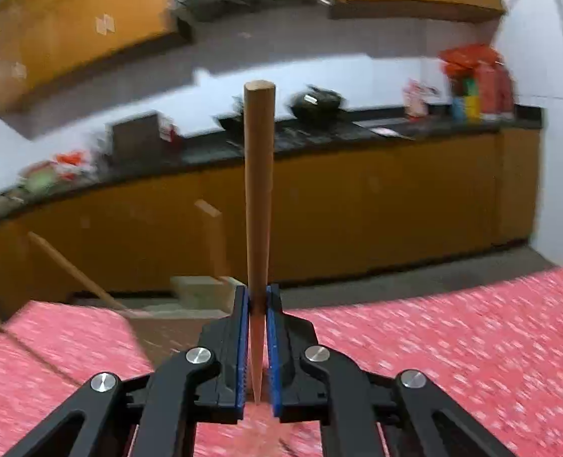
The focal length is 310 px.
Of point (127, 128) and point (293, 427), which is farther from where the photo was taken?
point (127, 128)

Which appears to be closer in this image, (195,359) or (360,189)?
(195,359)

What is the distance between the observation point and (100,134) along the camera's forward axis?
1.796m

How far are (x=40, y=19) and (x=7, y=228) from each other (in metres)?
1.417

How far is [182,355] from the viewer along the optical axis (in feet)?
0.255

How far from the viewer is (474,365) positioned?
0.314 meters

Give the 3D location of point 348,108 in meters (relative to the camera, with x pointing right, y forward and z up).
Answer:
(0.425, 1.800, 0.743)

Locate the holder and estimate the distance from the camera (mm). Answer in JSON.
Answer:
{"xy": [203, 289], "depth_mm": 333}

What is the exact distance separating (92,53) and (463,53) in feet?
7.502

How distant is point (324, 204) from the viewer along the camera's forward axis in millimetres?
1449

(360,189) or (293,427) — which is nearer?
(293,427)

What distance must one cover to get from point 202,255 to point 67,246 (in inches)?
35.75

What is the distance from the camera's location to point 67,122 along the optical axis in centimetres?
185.3

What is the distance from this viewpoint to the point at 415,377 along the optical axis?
0.232ft

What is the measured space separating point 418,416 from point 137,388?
0.072 metres

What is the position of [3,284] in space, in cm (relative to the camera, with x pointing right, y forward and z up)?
(-146.9, 113.0, -32.0)

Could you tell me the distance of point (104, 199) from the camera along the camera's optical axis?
146.3 centimetres

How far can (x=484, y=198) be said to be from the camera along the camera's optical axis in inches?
55.39
